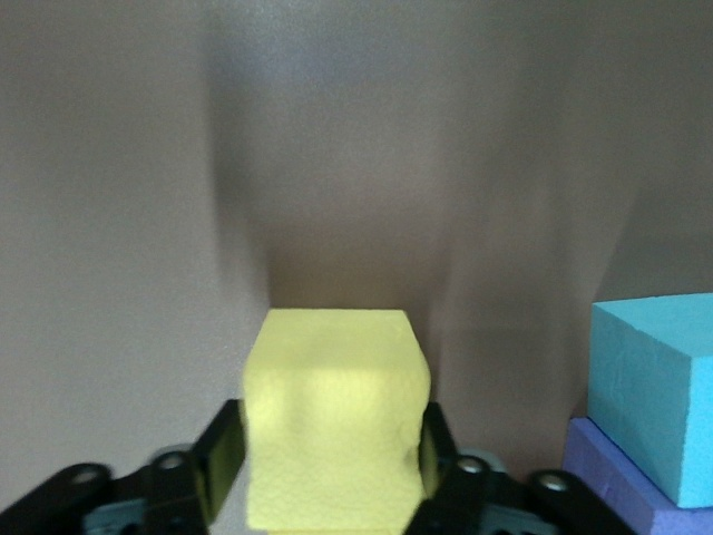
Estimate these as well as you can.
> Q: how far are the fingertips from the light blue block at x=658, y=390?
around 12.2 centimetres
